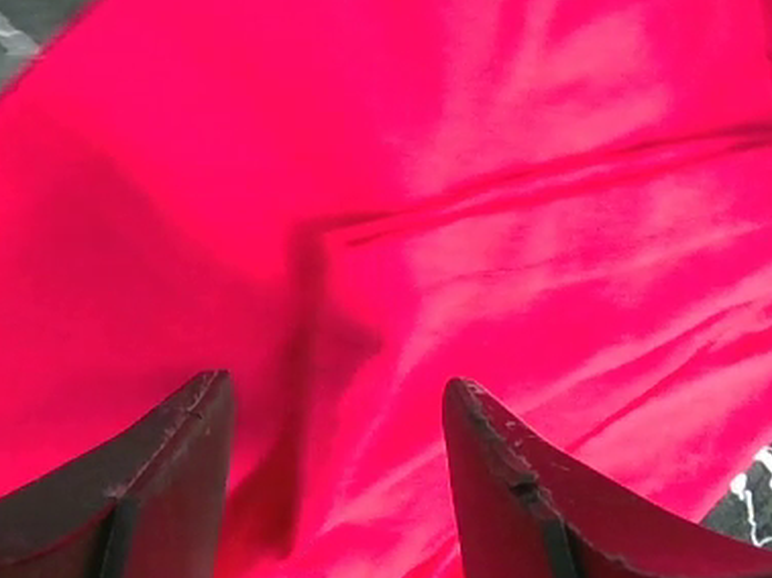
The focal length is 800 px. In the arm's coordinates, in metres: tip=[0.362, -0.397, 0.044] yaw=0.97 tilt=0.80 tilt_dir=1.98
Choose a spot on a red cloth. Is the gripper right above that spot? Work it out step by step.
Red cloth: at (487, 96)
Going straight down, the gripper lands at: (299, 377)
Error right in the image ≈ 0.044 m
Error up in the image ≈ 0.057 m
Image right, in the arm's axes = (cos(yaw), sin(yaw)) = (cos(0.97), sin(0.97)) = (0.565, 0.825)
Image up, in the arm's axes = (-sin(yaw), cos(yaw)) = (-0.825, 0.565)
Move = error right · image right + error up · image up = 0.044 · (0.565, 0.825) + 0.057 · (-0.825, 0.565) = (-0.022, 0.069) m
Goal = tip + move = (0.362, -0.397) + (-0.022, 0.069) = (0.340, -0.328) m
Distance to move = √((-0.022)² + 0.069²) = 0.072 m
Lined up (within 0.02 m)? 0.072 ≥ 0.02, so no
